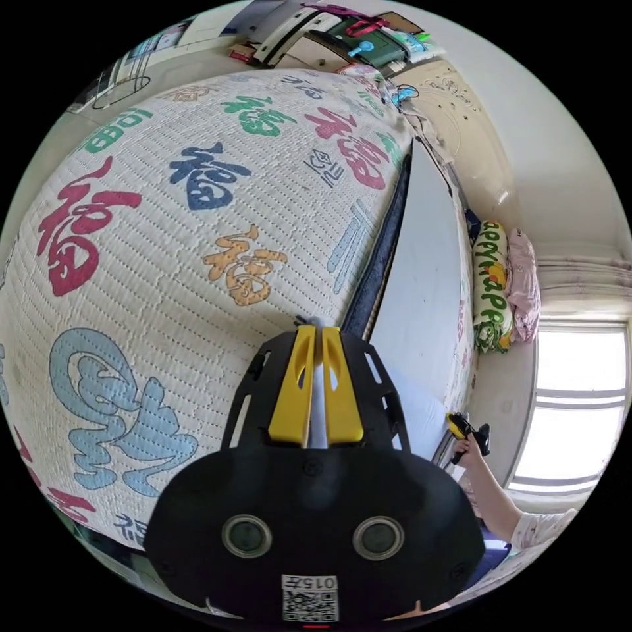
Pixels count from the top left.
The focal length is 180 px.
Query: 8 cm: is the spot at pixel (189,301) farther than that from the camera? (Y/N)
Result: Y
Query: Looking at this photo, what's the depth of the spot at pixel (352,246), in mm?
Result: 295 mm
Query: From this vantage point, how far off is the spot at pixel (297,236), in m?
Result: 0.229 m
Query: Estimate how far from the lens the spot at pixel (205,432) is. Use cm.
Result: 16.5 cm
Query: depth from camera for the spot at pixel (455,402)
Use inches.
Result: 34.3 in
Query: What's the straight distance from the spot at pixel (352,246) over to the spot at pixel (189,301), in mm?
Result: 255 mm
